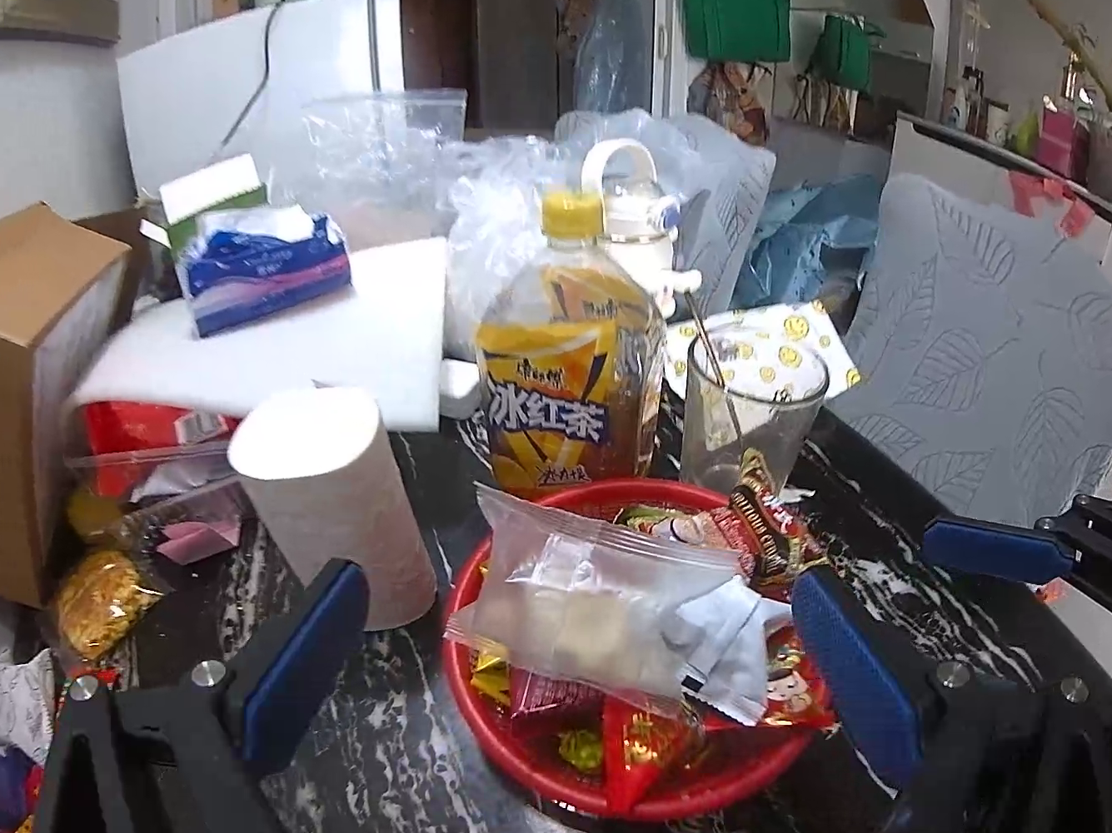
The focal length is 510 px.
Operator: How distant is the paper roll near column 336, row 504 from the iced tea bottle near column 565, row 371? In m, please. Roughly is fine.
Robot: Approx. 0.12 m.
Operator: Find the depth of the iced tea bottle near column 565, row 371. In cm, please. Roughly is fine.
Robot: Approx. 25 cm.
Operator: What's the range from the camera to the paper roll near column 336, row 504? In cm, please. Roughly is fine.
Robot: Approx. 20 cm.
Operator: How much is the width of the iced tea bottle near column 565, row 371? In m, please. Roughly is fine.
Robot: Approx. 0.10 m.
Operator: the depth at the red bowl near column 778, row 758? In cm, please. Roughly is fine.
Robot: Approx. 16 cm.
